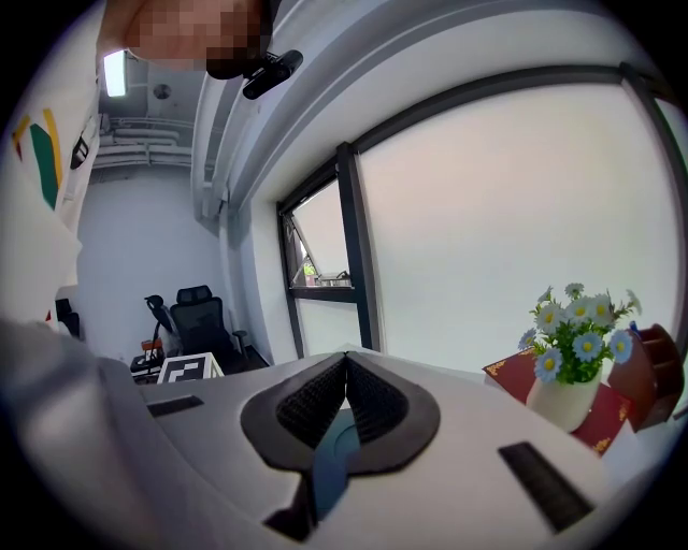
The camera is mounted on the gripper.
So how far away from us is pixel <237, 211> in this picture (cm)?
Maybe 178.8 cm.
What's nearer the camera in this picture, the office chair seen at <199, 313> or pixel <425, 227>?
Pixel <425, 227> is nearer the lens.
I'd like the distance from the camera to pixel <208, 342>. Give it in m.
The depth is 1.148 m.
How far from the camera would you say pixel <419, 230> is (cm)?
Estimated at 68.0 cm.
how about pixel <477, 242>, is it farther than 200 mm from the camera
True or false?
true
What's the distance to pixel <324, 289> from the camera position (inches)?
Around 43.8 in.
